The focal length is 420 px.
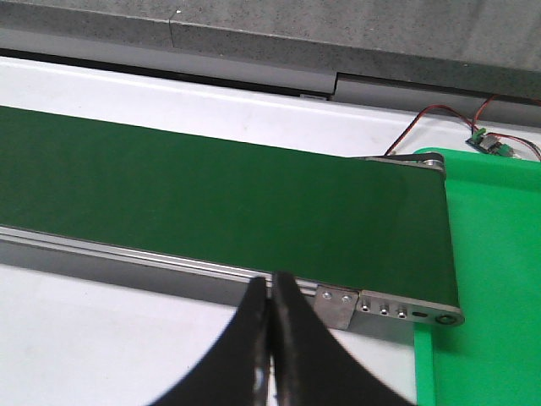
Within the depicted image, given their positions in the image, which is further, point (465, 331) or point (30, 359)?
point (465, 331)

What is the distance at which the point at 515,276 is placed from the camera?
41.5 cm

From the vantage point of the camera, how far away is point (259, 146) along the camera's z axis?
1.413 feet

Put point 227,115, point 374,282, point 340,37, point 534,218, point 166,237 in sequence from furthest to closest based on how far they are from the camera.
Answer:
point 227,115, point 340,37, point 534,218, point 166,237, point 374,282

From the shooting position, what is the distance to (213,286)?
364 millimetres

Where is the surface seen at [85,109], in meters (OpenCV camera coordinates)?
(-0.245, -0.113, 0.565)

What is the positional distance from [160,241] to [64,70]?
1.324 ft

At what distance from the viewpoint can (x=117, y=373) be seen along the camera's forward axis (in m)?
0.347

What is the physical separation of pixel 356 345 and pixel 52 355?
260 millimetres

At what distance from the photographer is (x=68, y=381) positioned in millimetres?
341

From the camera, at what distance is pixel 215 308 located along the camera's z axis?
388 millimetres

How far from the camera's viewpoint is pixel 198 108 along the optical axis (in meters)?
0.575

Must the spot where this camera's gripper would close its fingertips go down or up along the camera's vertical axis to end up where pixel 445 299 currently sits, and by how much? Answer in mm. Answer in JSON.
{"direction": "down", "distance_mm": 50}

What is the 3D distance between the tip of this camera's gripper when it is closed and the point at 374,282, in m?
0.235

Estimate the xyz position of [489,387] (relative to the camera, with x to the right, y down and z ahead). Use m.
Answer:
(0.182, 0.160, 0.345)

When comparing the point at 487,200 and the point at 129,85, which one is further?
the point at 129,85

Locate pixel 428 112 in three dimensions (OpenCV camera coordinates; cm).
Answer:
(22.5, -11.3, 58.5)

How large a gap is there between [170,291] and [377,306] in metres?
0.187

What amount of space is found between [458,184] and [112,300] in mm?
400

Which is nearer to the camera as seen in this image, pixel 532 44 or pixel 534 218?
pixel 534 218

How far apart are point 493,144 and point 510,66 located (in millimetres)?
94

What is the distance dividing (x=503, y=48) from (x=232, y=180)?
15.50 inches

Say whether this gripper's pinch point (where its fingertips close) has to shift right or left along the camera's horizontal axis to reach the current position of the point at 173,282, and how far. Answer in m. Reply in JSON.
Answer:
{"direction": "left", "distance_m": 0.087}

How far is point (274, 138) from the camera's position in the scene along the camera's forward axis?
542 millimetres

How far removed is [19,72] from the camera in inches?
24.06

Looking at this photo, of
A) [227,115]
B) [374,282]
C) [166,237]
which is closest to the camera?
[374,282]

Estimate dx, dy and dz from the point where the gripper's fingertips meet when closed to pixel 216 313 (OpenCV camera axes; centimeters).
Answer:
(-5.0, 7.9, 26.8)
